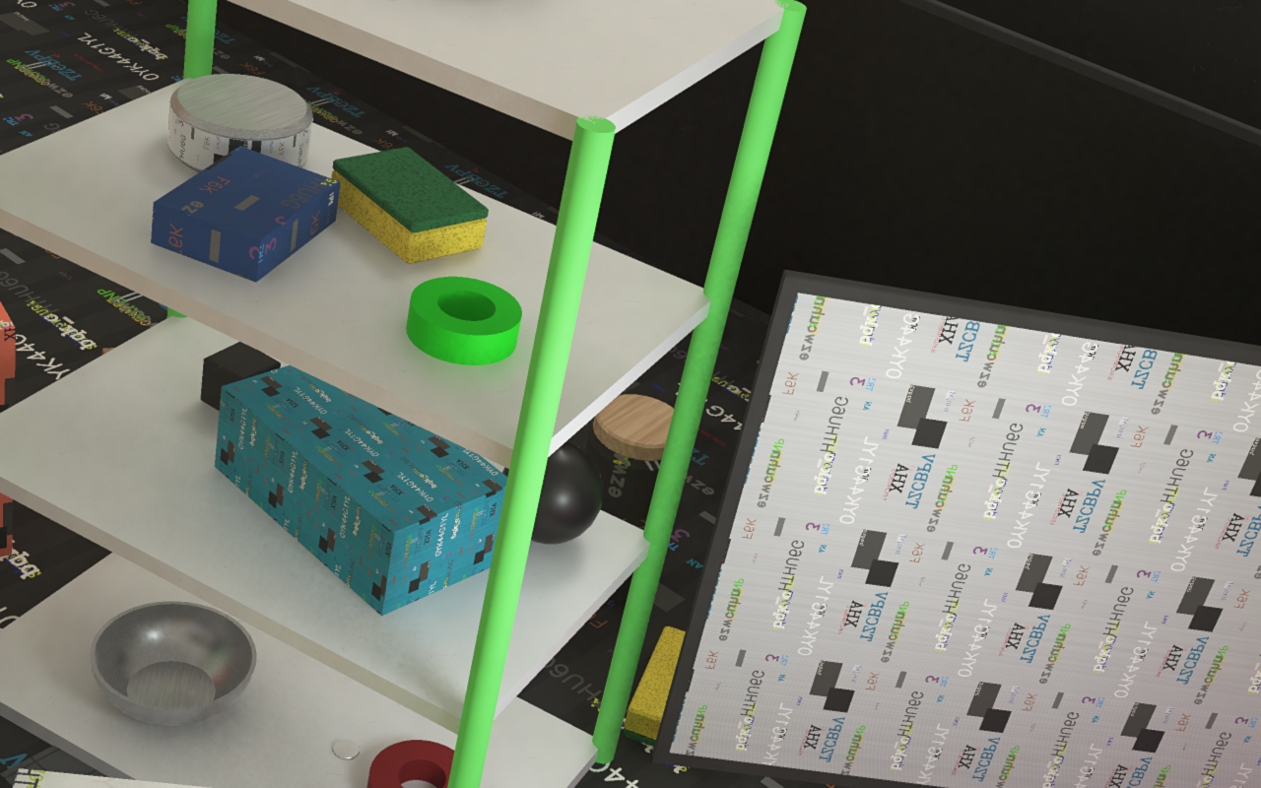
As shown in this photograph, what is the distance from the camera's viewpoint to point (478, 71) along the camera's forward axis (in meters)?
0.846

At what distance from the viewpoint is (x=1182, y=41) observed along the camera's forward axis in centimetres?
150.2

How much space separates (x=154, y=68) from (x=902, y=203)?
38.54 inches

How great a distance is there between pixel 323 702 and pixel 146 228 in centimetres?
39.3

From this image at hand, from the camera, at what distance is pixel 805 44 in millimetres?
1517

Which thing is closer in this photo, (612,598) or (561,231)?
(561,231)

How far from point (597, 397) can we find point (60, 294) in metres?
0.851

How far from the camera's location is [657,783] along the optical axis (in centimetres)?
128.7

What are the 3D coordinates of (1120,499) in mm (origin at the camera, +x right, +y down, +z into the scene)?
(290, 63, 1088)

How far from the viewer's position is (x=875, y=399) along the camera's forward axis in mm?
1045

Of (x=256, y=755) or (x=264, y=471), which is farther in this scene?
(x=256, y=755)

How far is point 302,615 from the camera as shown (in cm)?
106.6

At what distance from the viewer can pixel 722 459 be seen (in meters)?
1.645

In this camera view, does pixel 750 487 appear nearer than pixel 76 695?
Yes

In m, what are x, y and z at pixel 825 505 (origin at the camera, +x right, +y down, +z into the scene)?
(0.115, 0.066, 1.085)

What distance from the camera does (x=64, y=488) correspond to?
112.1 cm

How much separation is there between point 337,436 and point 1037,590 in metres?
0.437
